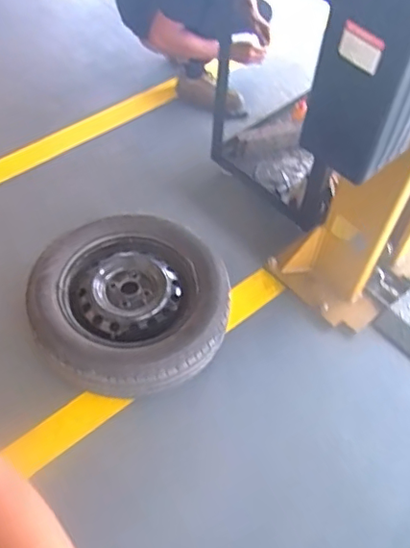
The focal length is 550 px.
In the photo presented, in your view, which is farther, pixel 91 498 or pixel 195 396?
pixel 195 396

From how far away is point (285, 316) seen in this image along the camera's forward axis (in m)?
1.650

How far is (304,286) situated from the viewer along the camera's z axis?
169.8cm

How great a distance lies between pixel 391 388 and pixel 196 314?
58.7 centimetres

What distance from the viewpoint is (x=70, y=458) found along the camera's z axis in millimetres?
1407

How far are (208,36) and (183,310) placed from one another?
3.051 feet

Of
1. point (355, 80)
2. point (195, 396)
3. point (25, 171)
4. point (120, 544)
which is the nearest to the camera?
point (355, 80)

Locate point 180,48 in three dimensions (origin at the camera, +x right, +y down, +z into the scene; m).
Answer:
(-0.084, -0.794, 1.982)

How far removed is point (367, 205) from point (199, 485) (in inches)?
35.02

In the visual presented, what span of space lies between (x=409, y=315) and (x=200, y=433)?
2.351ft

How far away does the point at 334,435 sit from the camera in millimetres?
1445

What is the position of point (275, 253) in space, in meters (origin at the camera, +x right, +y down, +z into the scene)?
(0.235, -0.068, 1.825)

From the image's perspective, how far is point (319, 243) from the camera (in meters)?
1.635

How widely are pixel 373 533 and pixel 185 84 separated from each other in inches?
67.43

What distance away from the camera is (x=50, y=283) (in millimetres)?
1492

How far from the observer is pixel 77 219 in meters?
1.913

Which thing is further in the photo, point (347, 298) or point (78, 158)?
point (78, 158)

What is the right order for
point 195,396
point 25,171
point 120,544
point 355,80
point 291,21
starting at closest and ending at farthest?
point 355,80, point 120,544, point 195,396, point 25,171, point 291,21

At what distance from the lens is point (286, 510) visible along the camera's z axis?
1.373m

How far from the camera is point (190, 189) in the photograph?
192.7cm

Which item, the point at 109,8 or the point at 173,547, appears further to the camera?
the point at 109,8

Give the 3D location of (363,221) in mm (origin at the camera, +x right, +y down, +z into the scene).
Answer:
(448, -147, 1545)

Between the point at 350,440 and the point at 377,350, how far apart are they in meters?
0.288
